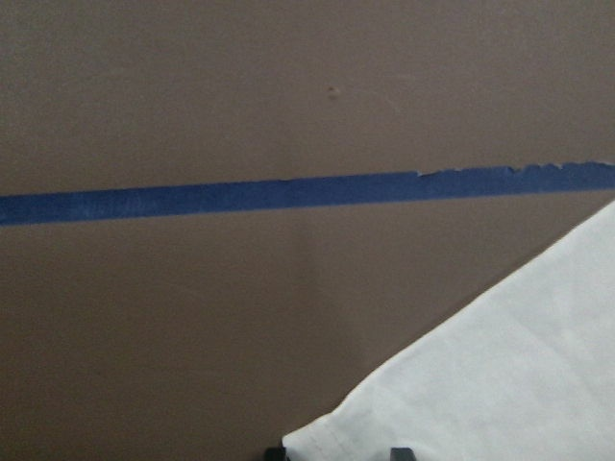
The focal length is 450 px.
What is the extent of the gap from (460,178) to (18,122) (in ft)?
0.486

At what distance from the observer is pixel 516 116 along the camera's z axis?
0.150 metres

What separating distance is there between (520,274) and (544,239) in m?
0.014

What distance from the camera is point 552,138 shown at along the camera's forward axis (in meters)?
0.151

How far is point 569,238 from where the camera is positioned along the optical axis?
0.152 m

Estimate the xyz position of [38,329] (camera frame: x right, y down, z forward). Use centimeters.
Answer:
(-9.1, 3.3, 15.0)

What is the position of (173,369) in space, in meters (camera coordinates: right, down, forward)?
(-0.046, 0.046, 0.152)

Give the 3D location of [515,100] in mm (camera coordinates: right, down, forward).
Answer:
(70, -45, 150)

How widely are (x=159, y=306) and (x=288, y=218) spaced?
0.053 metres

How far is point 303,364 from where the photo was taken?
0.153 metres

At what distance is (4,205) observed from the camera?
5.85 inches

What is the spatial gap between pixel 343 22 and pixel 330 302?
0.306 feet

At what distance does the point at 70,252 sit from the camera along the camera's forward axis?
0.149m

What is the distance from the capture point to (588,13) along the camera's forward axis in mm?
149

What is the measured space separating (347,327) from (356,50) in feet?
0.305

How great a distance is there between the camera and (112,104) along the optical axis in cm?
14.7

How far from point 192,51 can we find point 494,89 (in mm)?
101

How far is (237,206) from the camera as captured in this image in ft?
0.492
